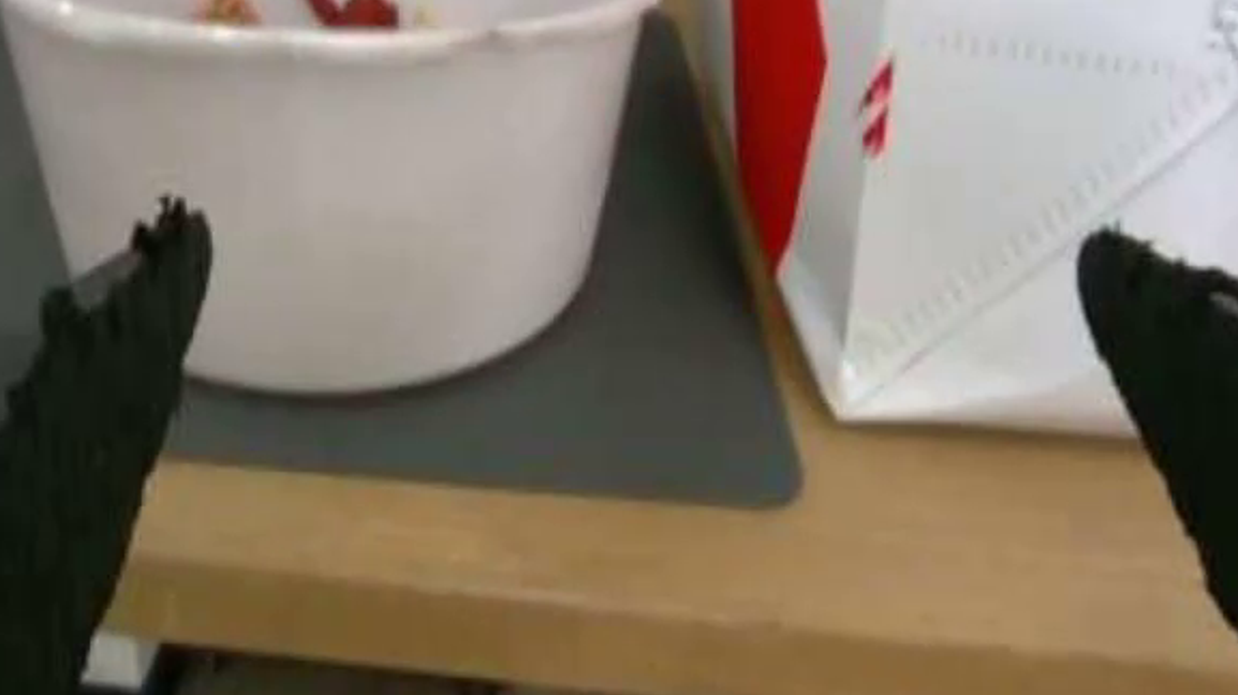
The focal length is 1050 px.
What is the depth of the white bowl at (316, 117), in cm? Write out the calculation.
True span ≈ 17.7 cm
Edges: (27, 111), (617, 125)
Apparent span = sqrt((617 - 27)^2 + (125 - 111)^2) = 590 px
Depth = focal length * true span / apparent span = 1050 * 17.7 / 590 = 31.5 cm
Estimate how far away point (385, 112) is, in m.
0.28
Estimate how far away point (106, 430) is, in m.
0.10
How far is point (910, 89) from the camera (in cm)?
30.7
